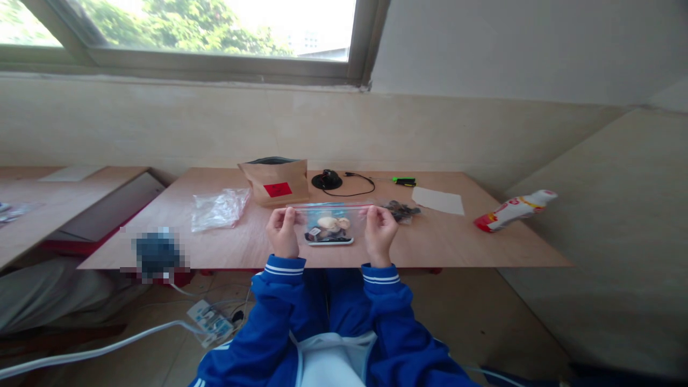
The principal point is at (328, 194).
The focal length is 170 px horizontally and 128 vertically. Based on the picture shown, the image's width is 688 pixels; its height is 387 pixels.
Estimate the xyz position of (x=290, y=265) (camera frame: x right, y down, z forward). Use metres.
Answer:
(-0.066, 0.164, 0.299)

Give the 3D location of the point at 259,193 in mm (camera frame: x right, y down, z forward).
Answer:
(-209, -5, 523)

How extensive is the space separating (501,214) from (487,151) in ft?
1.391

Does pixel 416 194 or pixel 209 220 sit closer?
pixel 209 220

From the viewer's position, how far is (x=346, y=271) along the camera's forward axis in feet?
1.393

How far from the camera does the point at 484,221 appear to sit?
1.708ft

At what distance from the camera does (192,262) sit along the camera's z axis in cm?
41.6

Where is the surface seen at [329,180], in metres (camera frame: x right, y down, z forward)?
(0.004, -0.076, 0.678)

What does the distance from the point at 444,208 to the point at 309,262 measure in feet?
1.650

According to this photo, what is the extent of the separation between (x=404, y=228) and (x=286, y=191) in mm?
387

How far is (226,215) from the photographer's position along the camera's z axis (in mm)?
522

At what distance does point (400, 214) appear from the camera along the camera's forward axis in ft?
1.733

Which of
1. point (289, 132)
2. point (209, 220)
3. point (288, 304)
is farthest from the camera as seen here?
point (289, 132)

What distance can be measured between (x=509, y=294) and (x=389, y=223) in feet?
3.746

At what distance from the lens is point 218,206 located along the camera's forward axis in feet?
1.788

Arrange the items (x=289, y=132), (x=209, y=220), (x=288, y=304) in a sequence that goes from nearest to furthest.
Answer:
(x=288, y=304) < (x=209, y=220) < (x=289, y=132)

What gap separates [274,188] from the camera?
49.0 centimetres

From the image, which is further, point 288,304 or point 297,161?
point 297,161

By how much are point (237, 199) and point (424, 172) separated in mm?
790

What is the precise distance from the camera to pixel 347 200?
1.963 ft

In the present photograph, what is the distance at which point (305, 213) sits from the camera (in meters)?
0.325

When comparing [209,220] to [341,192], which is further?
[341,192]

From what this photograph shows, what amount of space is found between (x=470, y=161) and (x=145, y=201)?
55.32 inches
